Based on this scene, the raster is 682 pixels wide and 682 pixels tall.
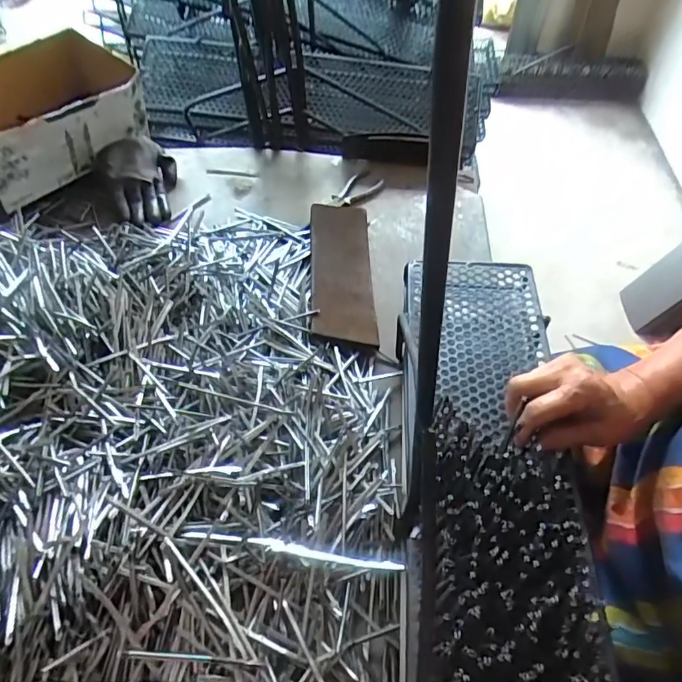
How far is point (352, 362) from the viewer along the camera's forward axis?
1.936 feet

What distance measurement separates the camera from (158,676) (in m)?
0.365

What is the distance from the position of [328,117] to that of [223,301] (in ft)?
1.435

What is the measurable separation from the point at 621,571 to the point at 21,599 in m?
0.528

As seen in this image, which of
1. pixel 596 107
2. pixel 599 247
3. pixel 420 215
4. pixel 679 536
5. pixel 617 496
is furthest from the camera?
pixel 596 107

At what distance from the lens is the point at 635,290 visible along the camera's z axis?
4.194ft

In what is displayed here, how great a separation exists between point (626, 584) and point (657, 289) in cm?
99.9

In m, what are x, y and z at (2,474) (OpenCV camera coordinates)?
(-0.301, 0.119, 0.443)

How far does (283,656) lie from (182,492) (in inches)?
5.98

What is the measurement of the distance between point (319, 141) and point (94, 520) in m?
0.775

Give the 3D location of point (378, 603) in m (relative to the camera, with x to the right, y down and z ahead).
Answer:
(0.032, 0.230, 0.435)

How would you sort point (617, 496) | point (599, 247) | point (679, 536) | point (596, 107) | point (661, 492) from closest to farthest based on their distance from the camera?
1. point (679, 536)
2. point (661, 492)
3. point (617, 496)
4. point (599, 247)
5. point (596, 107)

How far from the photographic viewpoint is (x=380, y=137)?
83.9 cm

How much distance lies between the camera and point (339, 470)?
485 millimetres

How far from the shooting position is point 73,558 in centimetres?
39.0

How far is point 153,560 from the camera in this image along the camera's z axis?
40.7cm

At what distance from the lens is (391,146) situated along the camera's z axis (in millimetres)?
840

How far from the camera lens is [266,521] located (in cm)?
43.3

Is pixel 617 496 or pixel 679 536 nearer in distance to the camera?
pixel 679 536

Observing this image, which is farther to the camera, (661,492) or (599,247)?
(599,247)

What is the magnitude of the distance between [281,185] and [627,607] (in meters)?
0.718

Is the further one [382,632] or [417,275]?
[417,275]

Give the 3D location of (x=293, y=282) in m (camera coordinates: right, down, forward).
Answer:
(-0.062, -0.077, 0.660)
